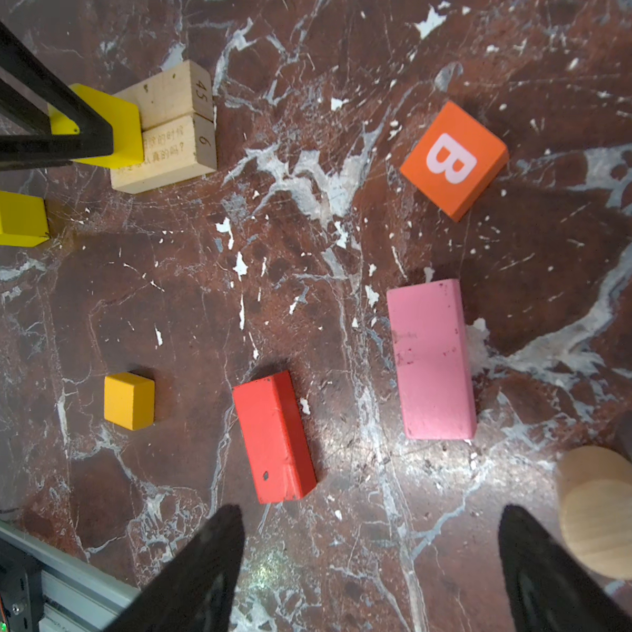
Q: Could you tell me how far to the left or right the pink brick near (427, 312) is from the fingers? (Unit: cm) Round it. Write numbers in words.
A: three centimetres to the right
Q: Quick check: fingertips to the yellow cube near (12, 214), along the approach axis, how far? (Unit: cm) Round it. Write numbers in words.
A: twenty-one centimetres
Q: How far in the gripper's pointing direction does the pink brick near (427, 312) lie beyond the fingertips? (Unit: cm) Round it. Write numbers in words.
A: seven centimetres
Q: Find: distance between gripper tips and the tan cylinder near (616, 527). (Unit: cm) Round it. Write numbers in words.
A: eight centimetres
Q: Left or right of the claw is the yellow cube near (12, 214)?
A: left
